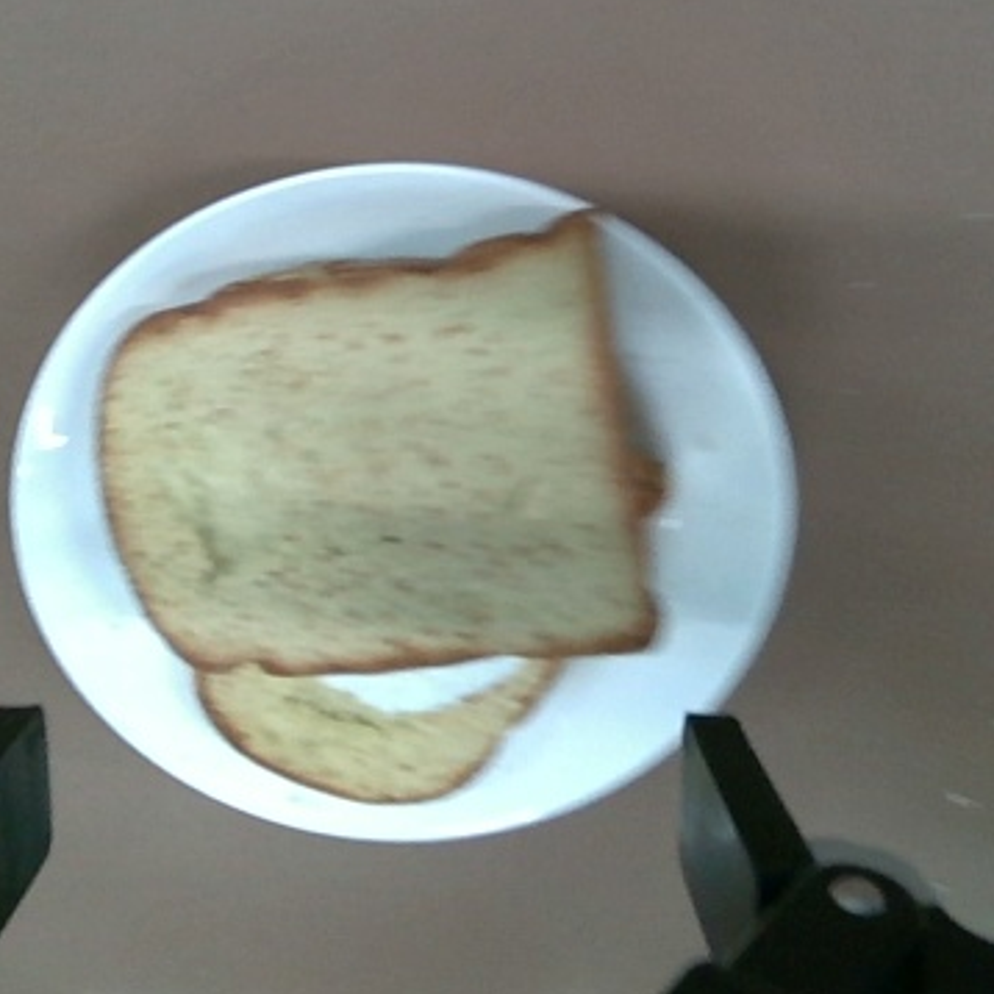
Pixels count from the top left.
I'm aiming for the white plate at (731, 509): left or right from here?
Right

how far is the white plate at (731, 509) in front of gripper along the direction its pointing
About 0.151 meters

